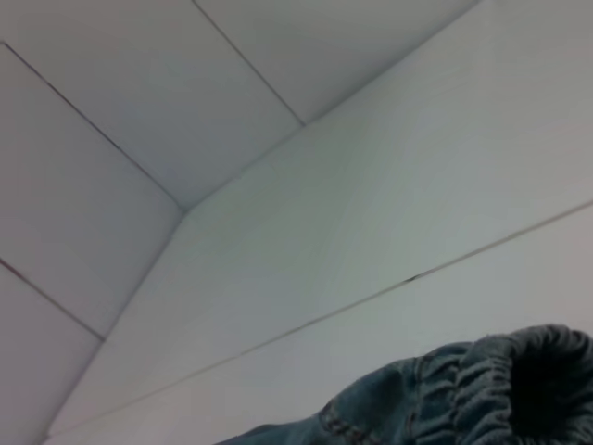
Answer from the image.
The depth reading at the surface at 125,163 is 1177 mm.
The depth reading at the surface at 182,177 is 1170 mm.
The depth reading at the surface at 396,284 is 468 mm.
